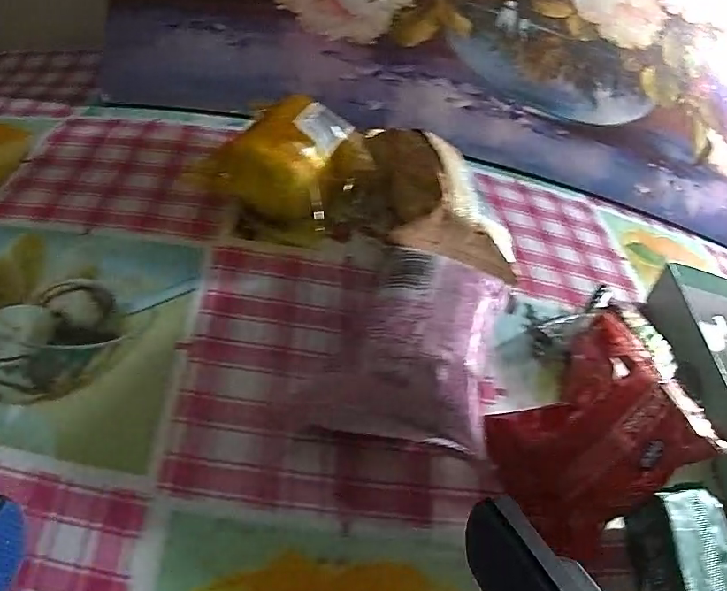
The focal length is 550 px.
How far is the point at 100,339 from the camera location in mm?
190

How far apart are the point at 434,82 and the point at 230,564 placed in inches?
12.51

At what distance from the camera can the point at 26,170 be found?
0.26 metres

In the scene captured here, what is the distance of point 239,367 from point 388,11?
26.0 cm

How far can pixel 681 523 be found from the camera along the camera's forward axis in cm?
16.0

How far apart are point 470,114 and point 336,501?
28.6 centimetres

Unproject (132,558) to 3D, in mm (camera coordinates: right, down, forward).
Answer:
(-65, 78, 135)

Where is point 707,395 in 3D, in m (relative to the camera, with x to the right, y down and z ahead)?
(0.179, 0.044, 0.234)

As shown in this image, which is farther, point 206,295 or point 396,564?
point 206,295

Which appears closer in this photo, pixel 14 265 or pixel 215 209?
pixel 14 265

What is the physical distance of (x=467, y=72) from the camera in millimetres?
348

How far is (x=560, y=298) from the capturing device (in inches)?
11.03

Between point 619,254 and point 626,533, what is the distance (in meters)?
0.20

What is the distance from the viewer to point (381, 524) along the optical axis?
6.49 inches

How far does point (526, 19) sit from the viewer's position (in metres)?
0.33

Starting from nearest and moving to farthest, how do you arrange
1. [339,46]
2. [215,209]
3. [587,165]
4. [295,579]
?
[295,579]
[215,209]
[339,46]
[587,165]

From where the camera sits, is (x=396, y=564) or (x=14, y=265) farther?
(x=14, y=265)

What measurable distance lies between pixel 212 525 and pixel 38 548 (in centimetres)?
5.5

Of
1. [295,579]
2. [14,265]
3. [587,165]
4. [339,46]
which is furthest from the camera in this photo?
[587,165]

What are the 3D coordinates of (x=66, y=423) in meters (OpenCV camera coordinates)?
(-0.100, 0.043, 0.161)

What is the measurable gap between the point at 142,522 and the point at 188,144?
0.23m

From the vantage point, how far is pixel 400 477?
0.18 metres

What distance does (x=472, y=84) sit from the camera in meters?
0.35
